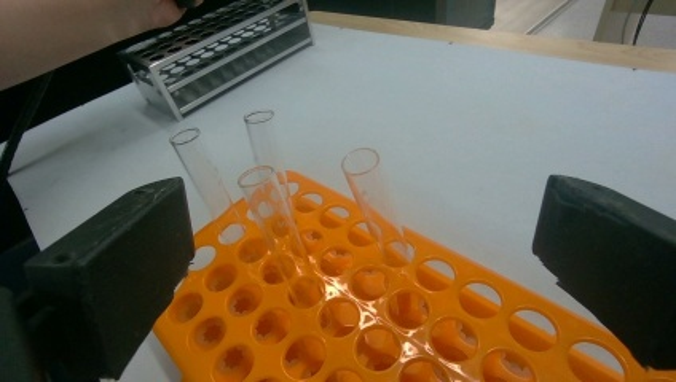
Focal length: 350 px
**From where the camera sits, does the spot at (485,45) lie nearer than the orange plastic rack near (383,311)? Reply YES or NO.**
NO.

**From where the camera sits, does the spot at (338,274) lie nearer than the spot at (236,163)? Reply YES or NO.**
YES.

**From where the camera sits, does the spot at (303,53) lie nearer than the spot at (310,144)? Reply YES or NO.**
NO.

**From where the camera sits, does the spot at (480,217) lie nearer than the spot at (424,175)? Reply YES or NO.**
YES.

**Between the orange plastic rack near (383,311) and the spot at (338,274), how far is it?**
Approx. 34mm.

